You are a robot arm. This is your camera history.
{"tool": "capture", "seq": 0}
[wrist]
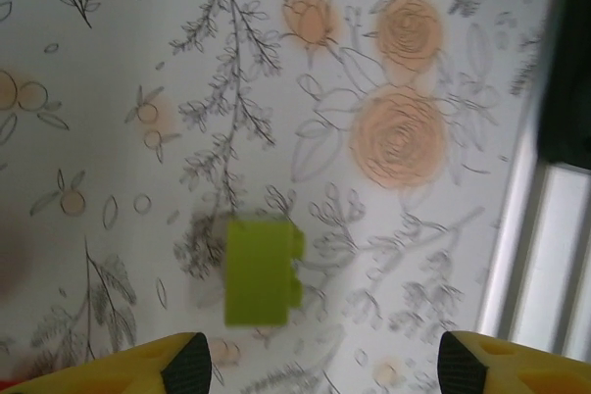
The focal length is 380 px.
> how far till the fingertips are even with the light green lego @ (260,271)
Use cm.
2.3 cm
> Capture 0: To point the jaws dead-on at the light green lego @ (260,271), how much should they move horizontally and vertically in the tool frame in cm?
1.8 cm left and 0.7 cm up
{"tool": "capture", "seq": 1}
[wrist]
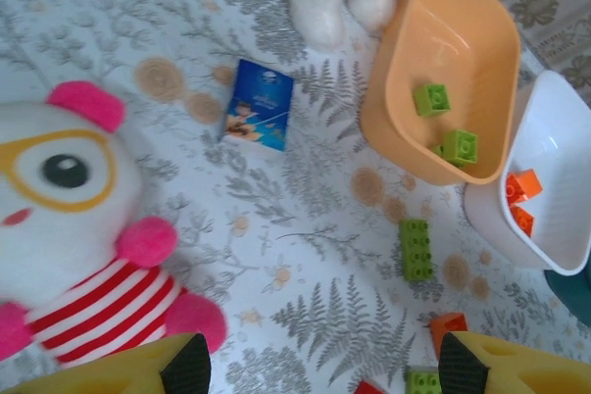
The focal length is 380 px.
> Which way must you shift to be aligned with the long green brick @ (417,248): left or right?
right
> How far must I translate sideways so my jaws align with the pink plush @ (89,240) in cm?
12.6 cm left
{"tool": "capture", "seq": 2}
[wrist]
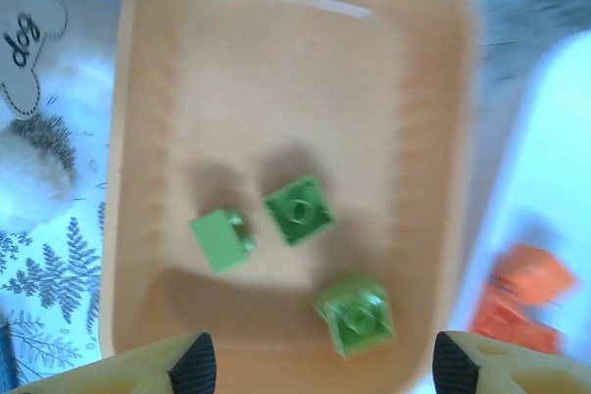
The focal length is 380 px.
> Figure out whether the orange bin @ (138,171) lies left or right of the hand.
left
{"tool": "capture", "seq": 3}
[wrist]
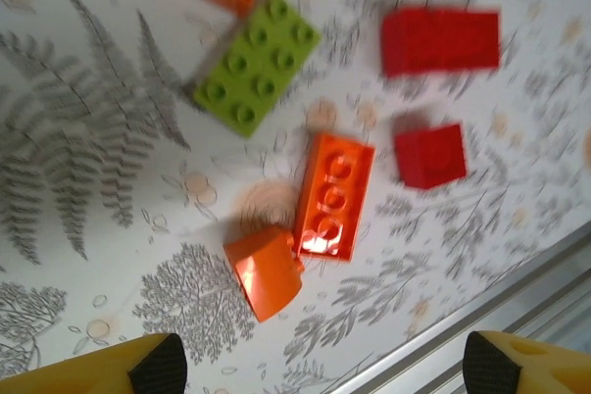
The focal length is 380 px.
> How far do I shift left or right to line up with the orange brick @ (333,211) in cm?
0.6 cm right
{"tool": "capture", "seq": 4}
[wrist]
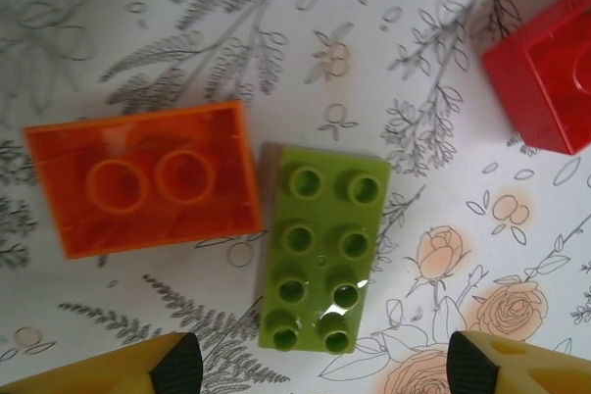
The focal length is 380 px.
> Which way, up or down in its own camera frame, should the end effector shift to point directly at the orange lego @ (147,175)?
up
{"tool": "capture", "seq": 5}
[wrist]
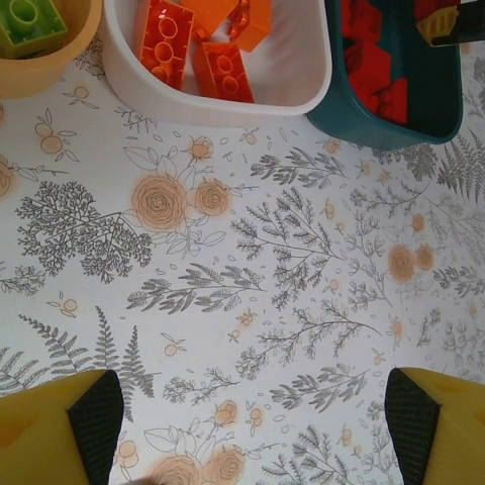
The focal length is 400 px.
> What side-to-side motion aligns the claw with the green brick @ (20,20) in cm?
12.0 cm left
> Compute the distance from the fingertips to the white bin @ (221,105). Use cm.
18.7 cm
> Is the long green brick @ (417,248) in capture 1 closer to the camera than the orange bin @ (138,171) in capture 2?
no
